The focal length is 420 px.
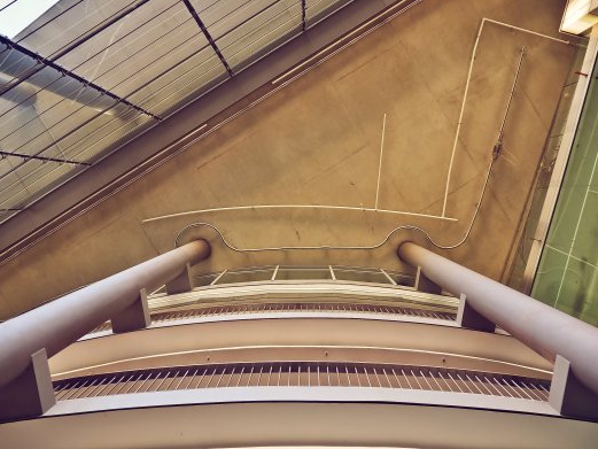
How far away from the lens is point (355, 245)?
607 inches

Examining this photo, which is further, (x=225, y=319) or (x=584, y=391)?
(x=225, y=319)

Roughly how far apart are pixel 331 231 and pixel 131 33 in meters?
9.09

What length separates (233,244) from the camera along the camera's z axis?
50.8 feet

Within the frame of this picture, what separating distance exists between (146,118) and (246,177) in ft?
12.3

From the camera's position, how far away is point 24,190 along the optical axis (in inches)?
508

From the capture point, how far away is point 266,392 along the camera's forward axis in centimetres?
541

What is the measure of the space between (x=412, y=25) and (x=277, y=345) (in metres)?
11.2

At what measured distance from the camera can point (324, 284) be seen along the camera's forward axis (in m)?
13.2

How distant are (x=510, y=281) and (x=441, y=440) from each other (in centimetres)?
1130

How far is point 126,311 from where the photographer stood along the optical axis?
29.9ft

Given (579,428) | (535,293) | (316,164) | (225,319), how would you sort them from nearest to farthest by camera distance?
(579,428) → (225,319) → (535,293) → (316,164)

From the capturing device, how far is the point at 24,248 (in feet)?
48.5

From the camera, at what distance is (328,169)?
15.0m

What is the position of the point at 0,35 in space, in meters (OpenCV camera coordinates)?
(-4.77, -3.01, 6.85)

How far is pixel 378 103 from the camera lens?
1450cm

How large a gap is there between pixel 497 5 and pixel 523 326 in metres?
11.5

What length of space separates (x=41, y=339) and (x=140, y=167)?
984 cm

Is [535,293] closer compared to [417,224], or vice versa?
[535,293]

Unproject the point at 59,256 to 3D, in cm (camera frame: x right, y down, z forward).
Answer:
(-862, 118, 1506)

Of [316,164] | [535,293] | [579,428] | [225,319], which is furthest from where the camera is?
[316,164]

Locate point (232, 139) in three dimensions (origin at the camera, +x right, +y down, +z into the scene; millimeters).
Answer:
(-2311, -2921, 14677)

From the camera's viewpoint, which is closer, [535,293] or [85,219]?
[535,293]
